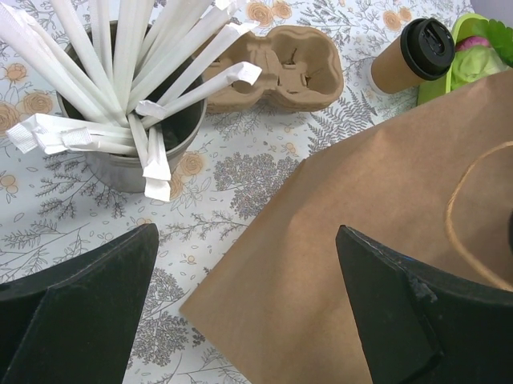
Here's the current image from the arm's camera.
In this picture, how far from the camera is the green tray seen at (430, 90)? roughly 501 mm
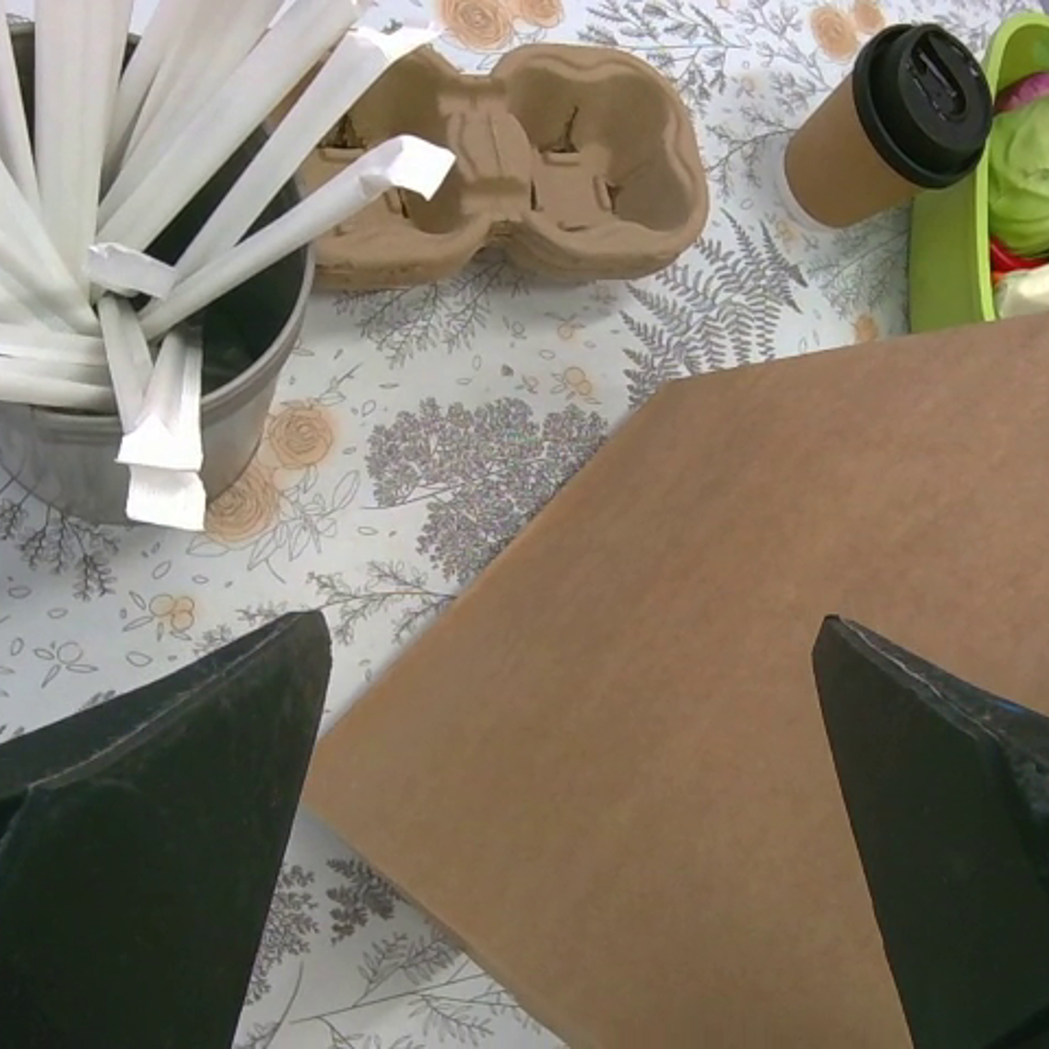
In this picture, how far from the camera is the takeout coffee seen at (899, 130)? roughly 437 mm
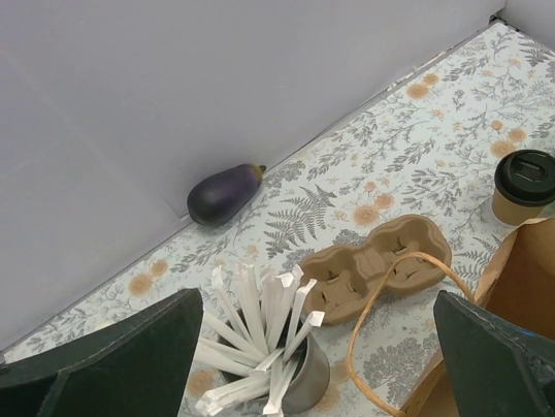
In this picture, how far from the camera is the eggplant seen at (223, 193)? roughly 647 mm
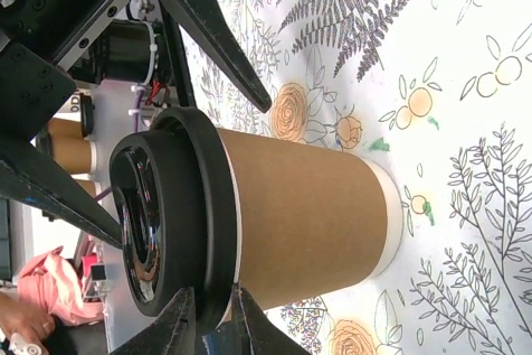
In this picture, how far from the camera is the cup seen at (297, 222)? roughly 162 mm
